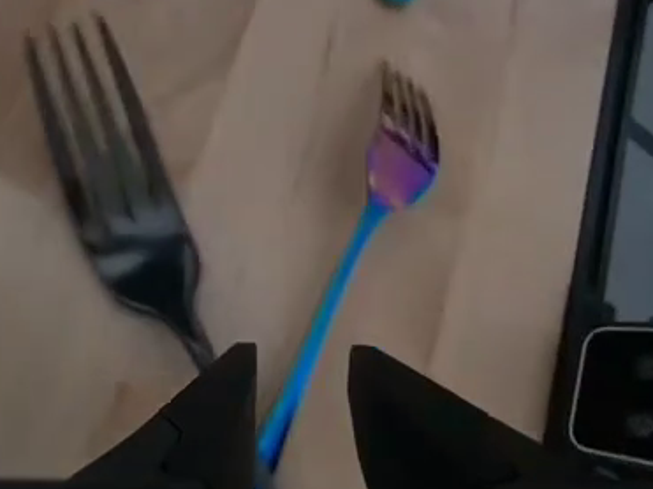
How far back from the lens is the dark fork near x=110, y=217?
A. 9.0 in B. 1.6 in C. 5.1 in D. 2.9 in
C
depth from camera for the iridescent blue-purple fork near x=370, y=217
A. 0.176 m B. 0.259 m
A
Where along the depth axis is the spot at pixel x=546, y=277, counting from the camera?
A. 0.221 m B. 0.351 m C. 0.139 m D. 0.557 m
A
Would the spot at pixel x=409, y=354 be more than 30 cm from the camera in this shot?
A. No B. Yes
A
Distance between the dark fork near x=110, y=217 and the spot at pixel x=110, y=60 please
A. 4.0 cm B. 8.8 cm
A
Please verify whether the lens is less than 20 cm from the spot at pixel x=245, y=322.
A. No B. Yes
B
